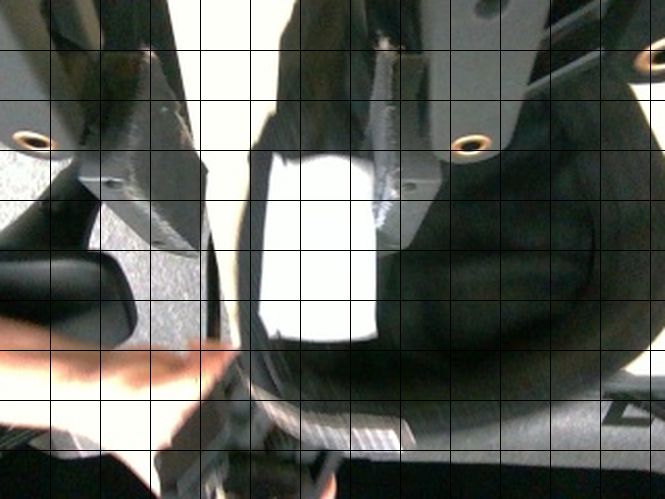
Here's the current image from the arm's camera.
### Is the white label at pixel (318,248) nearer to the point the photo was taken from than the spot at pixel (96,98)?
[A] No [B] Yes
A

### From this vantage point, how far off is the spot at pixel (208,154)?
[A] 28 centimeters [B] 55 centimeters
A

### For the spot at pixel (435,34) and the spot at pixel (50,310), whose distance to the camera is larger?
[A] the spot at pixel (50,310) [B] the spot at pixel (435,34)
A

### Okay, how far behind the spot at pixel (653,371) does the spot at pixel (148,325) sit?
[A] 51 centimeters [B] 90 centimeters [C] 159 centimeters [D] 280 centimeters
B

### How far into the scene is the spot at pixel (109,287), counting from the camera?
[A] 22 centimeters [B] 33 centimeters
B

